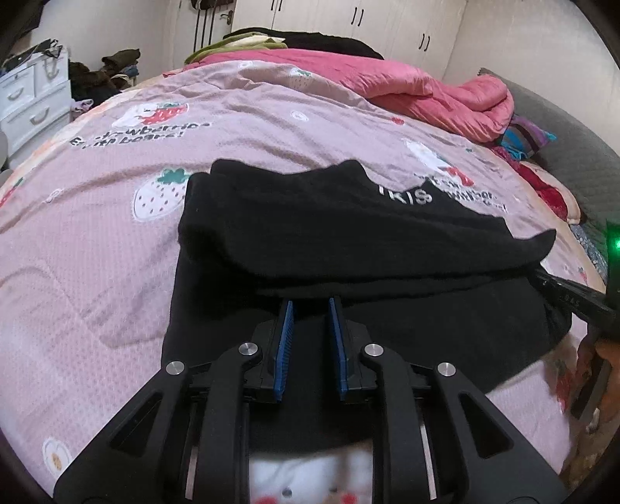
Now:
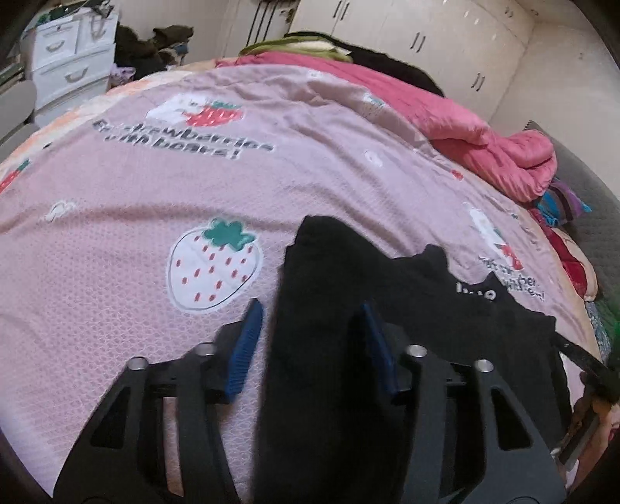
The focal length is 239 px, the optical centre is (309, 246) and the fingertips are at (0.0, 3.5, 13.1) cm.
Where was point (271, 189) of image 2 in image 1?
[207, 147]
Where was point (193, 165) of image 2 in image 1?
[149, 147]
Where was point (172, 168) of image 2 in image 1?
[134, 152]
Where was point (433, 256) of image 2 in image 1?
[349, 168]
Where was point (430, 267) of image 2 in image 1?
[346, 178]
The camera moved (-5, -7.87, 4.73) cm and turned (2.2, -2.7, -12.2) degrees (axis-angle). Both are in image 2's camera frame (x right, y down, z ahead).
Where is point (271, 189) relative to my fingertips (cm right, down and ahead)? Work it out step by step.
Match in image 1: (207, 147)
Lens distortion: too large to triangulate
Depth ≈ 21.2 cm
Right of the camera ≈ -3.5 cm
Down from the camera ≈ -5.2 cm
Offset = (right, down, depth) − fingertips = (-3.5, -5.2, 21.2) − (0.0, 3.5, 13.1) = (-3.5, -8.7, 8.1) cm
Between the fingers? no
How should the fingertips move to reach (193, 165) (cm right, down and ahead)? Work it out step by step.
Match in image 1: (149, 147)
Lens distortion: too large to triangulate
Depth ≈ 20.1 cm
Right of the camera ≈ -11.2 cm
Down from the camera ≈ -7.8 cm
Offset = (right, down, depth) − fingertips = (-11.2, -7.8, 20.1) − (0.0, 3.5, 13.1) = (-11.2, -11.3, 7.0) cm
Between the fingers? no
